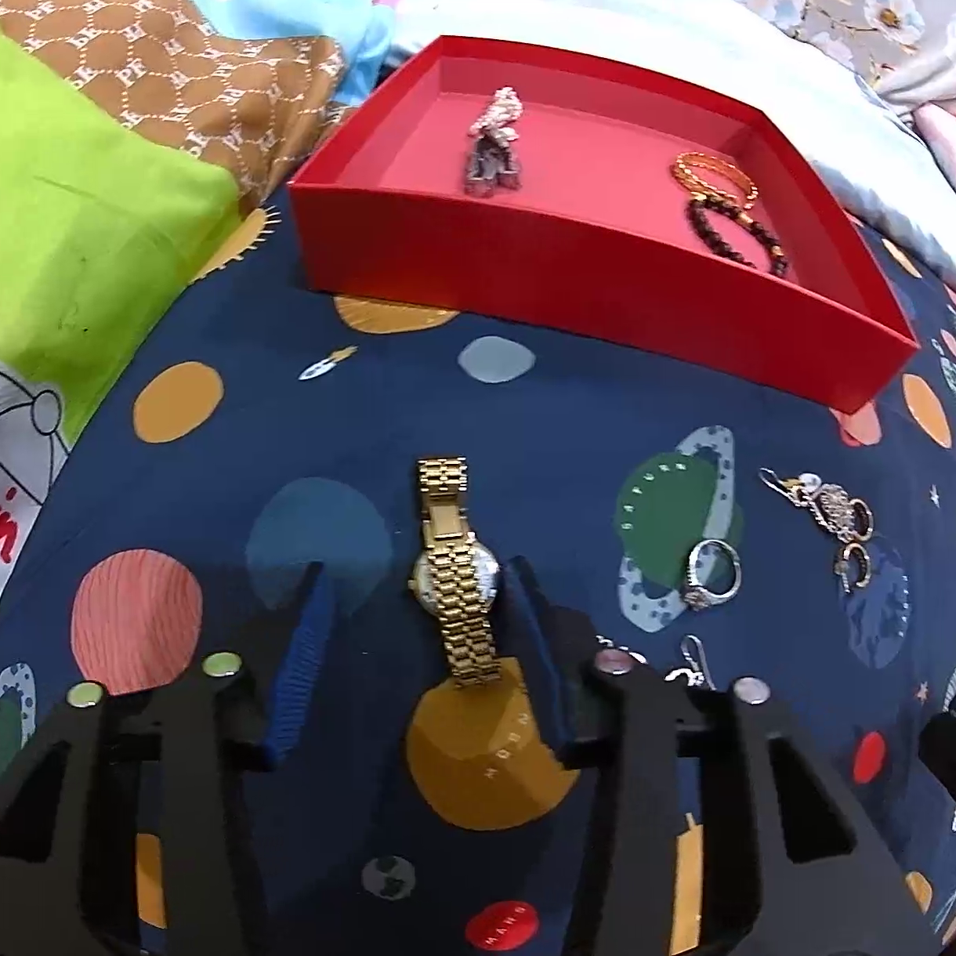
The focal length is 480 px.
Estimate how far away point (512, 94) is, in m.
0.25
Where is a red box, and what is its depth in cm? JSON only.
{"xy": [595, 250], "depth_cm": 12.9}
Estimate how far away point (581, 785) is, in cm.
9.6
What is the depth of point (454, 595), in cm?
11.2
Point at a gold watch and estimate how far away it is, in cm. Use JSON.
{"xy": [455, 572], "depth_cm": 11.4}
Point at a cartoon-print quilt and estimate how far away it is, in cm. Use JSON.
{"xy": [255, 444], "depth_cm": 14.5}
